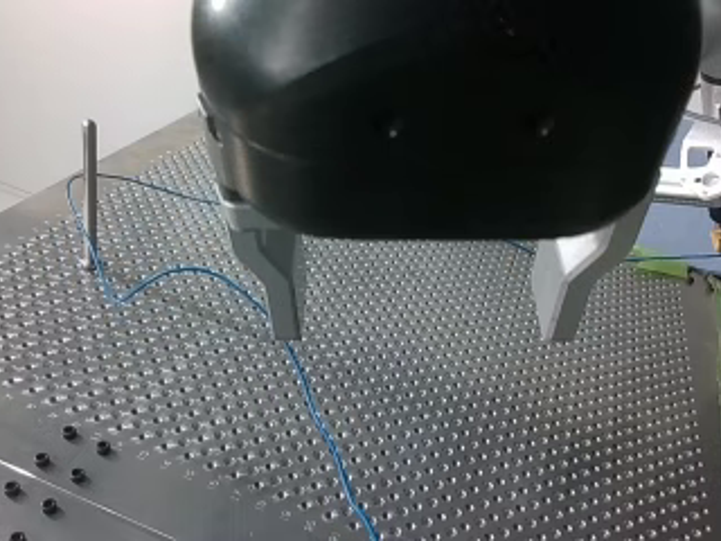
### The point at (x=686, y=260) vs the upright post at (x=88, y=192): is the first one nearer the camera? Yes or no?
no

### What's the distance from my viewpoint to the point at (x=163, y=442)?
about 21.3 inches

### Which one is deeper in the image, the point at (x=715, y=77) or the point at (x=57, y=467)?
the point at (x=715, y=77)

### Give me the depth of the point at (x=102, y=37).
about 65.0 inches

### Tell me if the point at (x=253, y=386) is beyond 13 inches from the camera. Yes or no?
yes

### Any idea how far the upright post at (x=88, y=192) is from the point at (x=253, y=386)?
about 9.6 inches

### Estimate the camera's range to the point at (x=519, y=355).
about 28.9 inches

